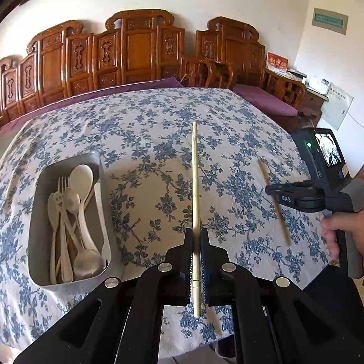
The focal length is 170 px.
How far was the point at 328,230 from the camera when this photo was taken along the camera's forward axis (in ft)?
0.53

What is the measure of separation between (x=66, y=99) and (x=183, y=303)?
4.586 feet

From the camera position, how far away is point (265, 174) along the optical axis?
1.101 ft

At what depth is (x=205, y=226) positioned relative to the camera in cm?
24.6

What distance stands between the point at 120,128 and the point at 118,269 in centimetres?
35.8

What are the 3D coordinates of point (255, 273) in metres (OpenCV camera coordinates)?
(0.099, 0.125, 0.195)

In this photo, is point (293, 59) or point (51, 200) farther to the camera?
point (293, 59)

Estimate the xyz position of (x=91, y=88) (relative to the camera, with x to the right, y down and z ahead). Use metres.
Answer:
(-0.701, -0.709, 1.043)

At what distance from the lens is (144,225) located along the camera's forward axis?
0.24m

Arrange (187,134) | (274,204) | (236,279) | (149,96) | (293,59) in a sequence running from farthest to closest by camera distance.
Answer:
(293,59) → (149,96) → (187,134) → (274,204) → (236,279)

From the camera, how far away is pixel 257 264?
0.671 ft

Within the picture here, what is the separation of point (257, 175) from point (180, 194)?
168 mm

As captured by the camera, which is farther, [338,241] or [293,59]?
[293,59]

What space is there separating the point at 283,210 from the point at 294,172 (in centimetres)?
13.9

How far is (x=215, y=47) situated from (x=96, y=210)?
151.2cm

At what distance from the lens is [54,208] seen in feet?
0.74

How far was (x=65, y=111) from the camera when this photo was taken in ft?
1.73

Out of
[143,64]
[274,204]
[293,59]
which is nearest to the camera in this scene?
[274,204]

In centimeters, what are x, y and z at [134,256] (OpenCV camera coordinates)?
(-6.5, 9.8, 20.8)

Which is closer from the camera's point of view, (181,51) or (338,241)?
(338,241)

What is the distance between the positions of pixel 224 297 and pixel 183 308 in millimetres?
143

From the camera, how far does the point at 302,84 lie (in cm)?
92.6

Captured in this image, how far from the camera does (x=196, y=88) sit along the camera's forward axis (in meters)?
0.70
